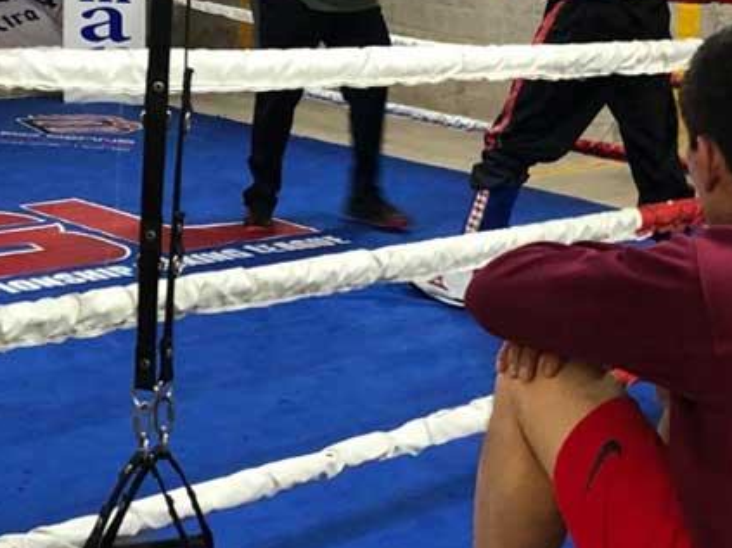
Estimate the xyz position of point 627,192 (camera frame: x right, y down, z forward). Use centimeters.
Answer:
(86, -27, 518)

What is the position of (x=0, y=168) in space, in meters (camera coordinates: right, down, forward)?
(-1.11, -0.32, 4.87)

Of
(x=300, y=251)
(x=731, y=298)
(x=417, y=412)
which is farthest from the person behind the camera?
(x=300, y=251)

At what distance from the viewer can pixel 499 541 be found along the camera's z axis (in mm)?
1605

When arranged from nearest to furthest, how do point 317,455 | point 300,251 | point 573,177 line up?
point 317,455 < point 300,251 < point 573,177

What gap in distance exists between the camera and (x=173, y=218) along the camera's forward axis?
1.60m

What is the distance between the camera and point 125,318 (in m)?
1.80

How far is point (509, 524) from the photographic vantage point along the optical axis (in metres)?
1.59

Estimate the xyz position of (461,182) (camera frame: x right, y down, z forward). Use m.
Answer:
(0.31, -0.30, 5.10)

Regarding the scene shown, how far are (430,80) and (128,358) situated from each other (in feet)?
3.47

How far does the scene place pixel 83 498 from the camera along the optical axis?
2335 millimetres

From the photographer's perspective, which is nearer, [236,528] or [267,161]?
[236,528]

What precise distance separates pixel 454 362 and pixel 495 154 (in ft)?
1.59

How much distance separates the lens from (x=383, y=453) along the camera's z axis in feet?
7.10

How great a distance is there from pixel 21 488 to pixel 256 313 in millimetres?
1086

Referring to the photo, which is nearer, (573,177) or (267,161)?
(267,161)

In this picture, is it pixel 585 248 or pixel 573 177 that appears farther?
pixel 573 177

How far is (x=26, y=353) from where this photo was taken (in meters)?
3.04

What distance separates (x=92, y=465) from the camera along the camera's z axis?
2.47m

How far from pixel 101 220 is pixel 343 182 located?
0.95 meters

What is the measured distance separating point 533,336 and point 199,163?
3.70m

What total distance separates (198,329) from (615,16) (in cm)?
106

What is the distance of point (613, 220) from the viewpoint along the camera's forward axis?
7.85 ft
